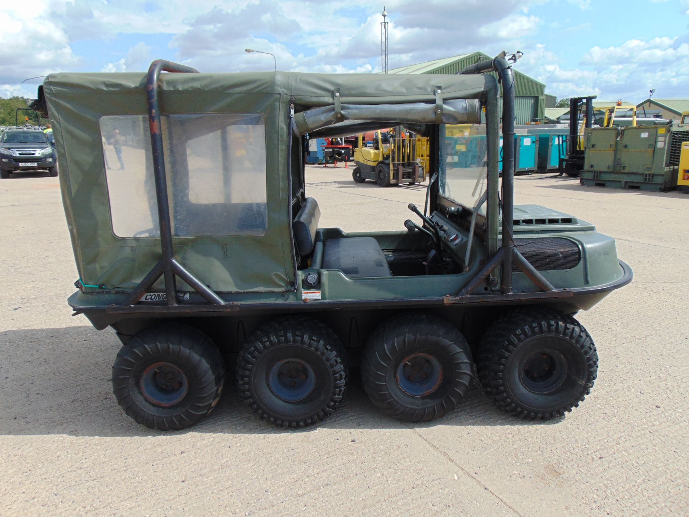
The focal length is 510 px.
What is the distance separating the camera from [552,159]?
794 inches

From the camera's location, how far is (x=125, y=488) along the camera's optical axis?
2.74 m

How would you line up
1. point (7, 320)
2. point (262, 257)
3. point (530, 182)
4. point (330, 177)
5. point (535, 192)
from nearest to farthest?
point (262, 257) < point (7, 320) < point (535, 192) < point (530, 182) < point (330, 177)

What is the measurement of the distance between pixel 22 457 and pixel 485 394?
2910 mm

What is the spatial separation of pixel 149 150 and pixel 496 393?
101 inches

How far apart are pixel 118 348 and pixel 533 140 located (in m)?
18.3

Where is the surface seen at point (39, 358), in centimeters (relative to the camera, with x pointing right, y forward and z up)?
(-264, 441, -86)

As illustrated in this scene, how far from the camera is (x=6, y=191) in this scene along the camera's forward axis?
16062mm

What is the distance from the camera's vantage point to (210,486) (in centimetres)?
274

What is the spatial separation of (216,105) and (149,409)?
1.91 metres

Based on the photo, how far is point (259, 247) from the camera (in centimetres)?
299

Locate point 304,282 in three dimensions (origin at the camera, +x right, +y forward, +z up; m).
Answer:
(-0.24, 3.07, -0.14)

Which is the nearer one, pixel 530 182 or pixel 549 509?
pixel 549 509

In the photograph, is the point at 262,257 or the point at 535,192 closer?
the point at 262,257

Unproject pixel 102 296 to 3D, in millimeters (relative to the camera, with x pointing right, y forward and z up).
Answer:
(-1463, 3076, -229)

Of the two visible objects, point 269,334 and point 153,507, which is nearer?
point 153,507

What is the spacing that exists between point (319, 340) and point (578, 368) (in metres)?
1.63

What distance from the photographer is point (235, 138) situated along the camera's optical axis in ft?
9.50

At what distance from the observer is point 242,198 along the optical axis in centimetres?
298

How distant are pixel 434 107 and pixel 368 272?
1123mm

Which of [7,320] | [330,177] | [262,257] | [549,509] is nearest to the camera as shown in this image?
[549,509]

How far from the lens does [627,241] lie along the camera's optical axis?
26.7 ft

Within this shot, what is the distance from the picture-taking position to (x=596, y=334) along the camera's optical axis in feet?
15.3
